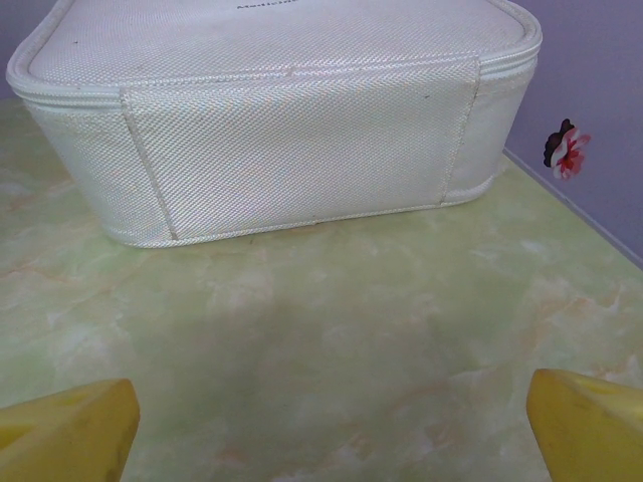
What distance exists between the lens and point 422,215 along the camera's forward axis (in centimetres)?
23.7

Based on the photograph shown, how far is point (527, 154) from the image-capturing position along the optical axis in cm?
34.3

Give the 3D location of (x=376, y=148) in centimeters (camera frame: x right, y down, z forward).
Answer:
(2.6, -4.7, 19.5)

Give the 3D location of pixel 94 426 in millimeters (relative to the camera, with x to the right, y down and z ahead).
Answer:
(-47, 38, 79)

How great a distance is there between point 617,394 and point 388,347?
0.108 m

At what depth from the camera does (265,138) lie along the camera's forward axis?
0.178 meters

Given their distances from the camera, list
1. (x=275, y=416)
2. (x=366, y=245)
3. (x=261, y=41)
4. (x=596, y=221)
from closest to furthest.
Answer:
1. (x=275, y=416)
2. (x=261, y=41)
3. (x=366, y=245)
4. (x=596, y=221)

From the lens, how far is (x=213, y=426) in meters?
0.155

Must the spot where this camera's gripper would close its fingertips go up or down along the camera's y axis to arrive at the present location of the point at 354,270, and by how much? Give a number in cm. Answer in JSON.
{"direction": "up", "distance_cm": 2.1}

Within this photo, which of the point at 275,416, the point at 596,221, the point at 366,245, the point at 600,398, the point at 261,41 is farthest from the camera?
the point at 596,221

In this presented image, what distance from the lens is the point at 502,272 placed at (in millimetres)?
208

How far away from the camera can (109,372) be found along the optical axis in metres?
0.170

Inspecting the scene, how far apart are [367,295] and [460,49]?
0.410 ft

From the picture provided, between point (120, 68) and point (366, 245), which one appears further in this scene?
point (366, 245)

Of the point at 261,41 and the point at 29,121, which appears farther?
the point at 29,121

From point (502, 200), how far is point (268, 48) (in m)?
0.166

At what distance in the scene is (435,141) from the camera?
0.654 feet

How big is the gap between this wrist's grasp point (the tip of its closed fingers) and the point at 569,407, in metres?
0.050

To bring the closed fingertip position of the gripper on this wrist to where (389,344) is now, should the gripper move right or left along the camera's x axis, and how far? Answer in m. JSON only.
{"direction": "right", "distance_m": 0.028}

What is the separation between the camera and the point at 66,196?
24.8 cm

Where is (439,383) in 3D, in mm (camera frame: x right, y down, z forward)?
(49, 61, 167)

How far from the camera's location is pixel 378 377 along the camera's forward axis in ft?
0.555

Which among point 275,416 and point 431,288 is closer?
point 275,416

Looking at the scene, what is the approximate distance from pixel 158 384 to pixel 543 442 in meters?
0.145

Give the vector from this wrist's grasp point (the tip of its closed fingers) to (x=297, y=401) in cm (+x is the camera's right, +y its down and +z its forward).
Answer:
(-1.3, 3.0, 6.9)

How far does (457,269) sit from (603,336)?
0.237 feet

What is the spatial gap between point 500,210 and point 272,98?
6.13 inches
